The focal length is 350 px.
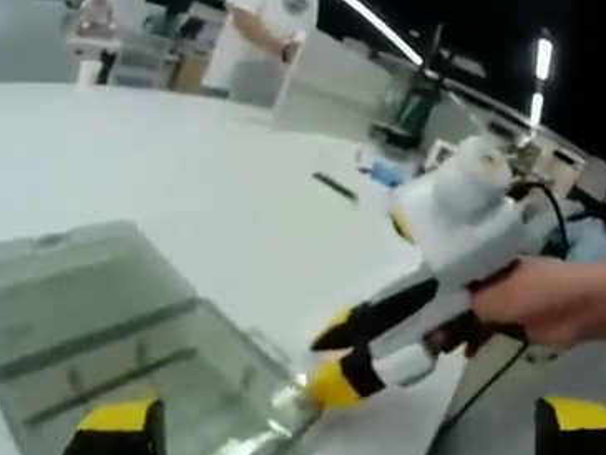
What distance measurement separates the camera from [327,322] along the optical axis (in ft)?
1.125

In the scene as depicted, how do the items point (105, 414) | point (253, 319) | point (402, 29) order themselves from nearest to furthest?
point (105, 414), point (253, 319), point (402, 29)

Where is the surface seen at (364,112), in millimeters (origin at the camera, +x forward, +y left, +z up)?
(1548, -271, 533)

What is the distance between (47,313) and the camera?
0.206m

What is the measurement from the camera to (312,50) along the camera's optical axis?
109.3cm

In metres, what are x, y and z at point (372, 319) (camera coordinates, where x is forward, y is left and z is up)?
(0.260, -0.053, -0.070)

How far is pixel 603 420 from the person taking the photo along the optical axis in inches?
2.39

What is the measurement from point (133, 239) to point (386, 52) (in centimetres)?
550.4

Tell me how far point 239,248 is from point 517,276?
303 millimetres

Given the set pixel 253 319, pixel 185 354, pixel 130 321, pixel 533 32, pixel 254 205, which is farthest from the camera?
pixel 533 32

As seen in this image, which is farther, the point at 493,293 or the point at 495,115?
the point at 495,115

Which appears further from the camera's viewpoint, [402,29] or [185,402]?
[402,29]

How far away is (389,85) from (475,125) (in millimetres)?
4427

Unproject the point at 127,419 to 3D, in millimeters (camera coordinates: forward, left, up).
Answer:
(82, 53, -54)

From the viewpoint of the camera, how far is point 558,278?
16.7cm

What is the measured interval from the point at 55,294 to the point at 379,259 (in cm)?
42.6

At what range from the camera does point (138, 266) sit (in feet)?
0.913

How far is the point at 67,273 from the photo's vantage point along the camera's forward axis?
249 millimetres

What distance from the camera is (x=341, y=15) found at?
14.283 feet

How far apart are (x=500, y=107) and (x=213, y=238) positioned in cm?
625.8

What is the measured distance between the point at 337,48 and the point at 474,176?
1.192 meters

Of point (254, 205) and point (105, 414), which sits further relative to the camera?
point (254, 205)

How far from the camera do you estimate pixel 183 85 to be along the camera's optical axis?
12.433ft
